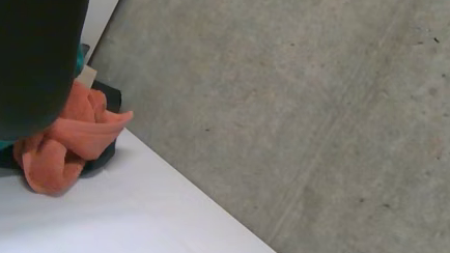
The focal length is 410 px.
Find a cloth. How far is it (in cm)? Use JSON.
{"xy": [53, 156], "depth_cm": 50.1}
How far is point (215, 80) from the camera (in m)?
0.79
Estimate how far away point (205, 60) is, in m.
0.81
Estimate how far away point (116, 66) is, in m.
0.91
